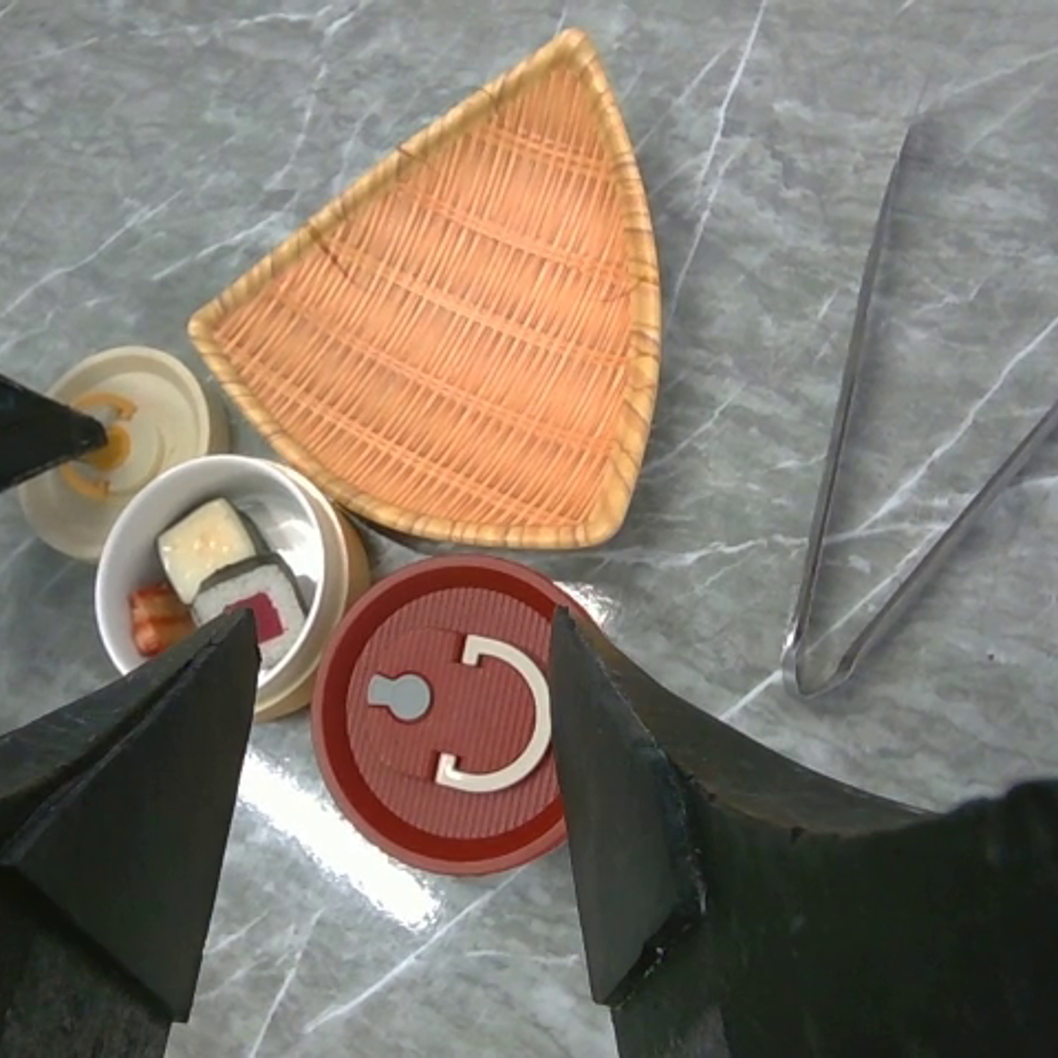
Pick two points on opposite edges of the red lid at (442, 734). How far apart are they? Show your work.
Real span ≈ 11.1 cm
Opposite edges: (430, 869), (458, 557)
Span in pixels = √((458 - 430)² + (869 - 557)²) = 313 px
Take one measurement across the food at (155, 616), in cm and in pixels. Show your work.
Real span ≈ 2.4 cm
Opposite edges: (132, 629), (181, 604)
Span in pixels = √((181 - 132)² + (629 - 604)²) = 55 px
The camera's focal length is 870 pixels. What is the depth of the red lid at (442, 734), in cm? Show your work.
Depth = focal length · real span / span in pixels = 870 · 11.1 / 313 = 30.9 cm
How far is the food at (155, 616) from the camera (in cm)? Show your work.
Depth = focal length · real span / span in pixels = 870 · 2.4 / 55 = 38.0 cm
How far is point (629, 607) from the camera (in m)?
0.371
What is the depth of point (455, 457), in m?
0.398
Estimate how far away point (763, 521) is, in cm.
36.4
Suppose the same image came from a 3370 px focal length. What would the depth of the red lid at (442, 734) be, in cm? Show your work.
Depth = focal length · real span / span in pixels = 3370 · 11.1 / 313 = 119.5 cm
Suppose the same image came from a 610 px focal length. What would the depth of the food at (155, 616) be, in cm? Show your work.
Depth = focal length · real span / span in pixels = 610 · 2.4 / 55 = 26.6 cm
